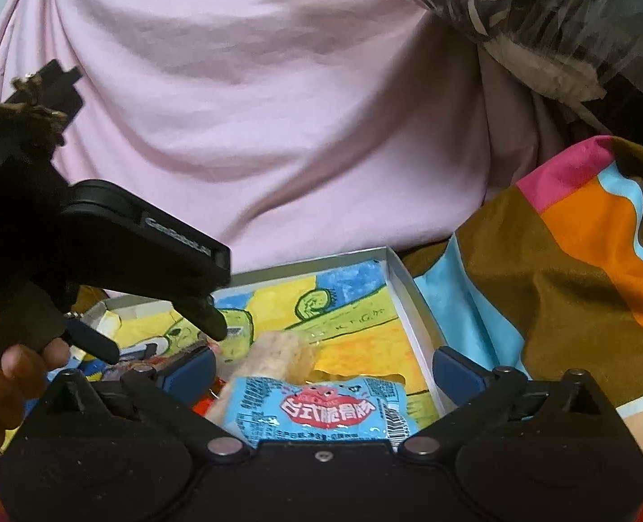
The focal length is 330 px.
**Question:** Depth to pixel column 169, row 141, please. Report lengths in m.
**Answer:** 0.369 m

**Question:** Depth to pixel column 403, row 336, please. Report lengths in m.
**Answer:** 0.239 m

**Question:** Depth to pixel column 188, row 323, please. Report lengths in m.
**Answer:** 0.324 m

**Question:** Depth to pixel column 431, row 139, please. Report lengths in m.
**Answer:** 0.368 m

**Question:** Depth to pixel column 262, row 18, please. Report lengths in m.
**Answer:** 0.345 m

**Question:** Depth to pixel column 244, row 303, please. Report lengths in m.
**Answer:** 0.331 m

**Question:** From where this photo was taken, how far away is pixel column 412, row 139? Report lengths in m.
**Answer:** 0.371 m

